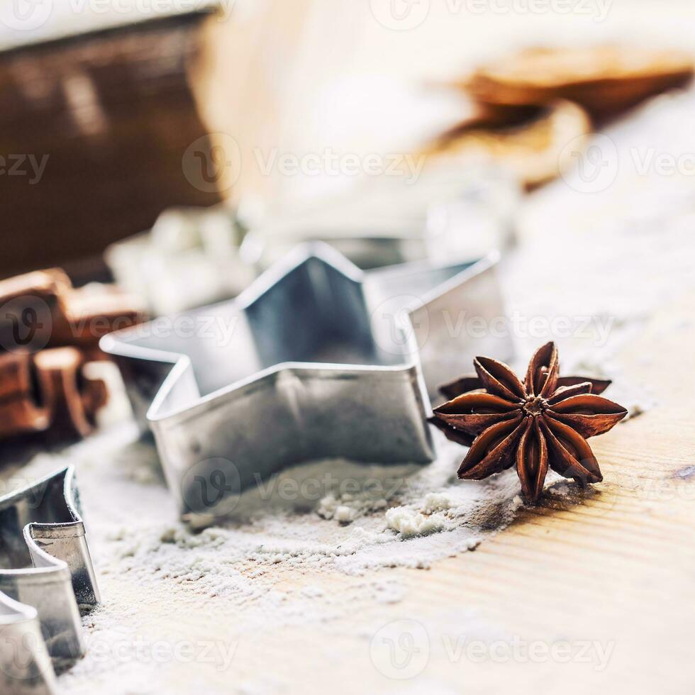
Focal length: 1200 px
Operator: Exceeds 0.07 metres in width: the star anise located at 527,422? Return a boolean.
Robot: False
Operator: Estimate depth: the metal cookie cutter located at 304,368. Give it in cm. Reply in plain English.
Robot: The range from the camera to the metal cookie cutter located at 304,368 is 18.8 centimetres.
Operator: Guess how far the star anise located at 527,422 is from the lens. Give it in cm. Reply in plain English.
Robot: The estimated depth of the star anise located at 527,422 from the camera is 17.5 centimetres.
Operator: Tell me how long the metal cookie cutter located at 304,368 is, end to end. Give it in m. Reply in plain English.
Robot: The true length of the metal cookie cutter located at 304,368, not its pixel size, is 0.063 metres.
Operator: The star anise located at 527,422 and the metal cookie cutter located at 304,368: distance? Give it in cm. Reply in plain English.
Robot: The metal cookie cutter located at 304,368 lies at a distance from the star anise located at 527,422 of about 3.6 centimetres.
